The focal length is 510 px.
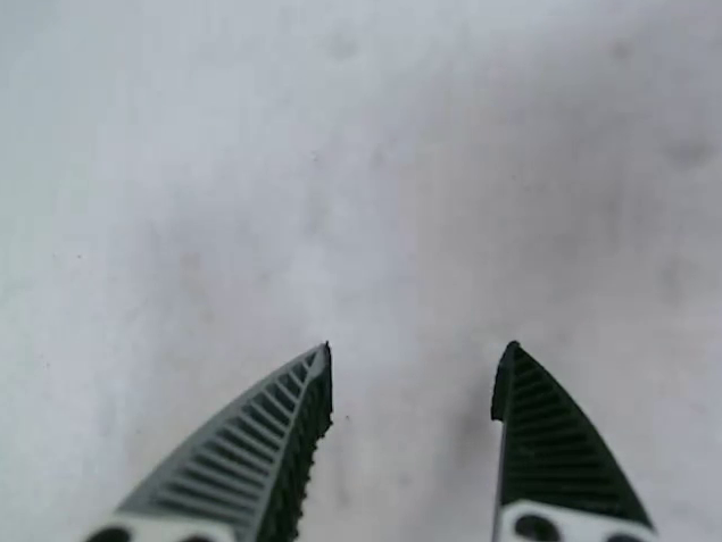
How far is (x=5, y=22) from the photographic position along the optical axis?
24.4 cm

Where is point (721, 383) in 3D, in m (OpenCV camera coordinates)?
(0.084, 0.026, 0.120)

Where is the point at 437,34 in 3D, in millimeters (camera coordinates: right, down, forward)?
(24, -75, 163)

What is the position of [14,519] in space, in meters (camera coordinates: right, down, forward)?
(-0.130, 0.093, 0.191)

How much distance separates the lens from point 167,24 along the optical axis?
20.7 centimetres

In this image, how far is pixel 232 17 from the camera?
0.195m

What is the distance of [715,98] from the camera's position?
131 mm

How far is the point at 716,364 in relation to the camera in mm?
121

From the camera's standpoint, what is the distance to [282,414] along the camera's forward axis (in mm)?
103

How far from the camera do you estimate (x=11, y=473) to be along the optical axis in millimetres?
195

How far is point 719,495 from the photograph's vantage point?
11.7 centimetres

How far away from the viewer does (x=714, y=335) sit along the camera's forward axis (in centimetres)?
12.2
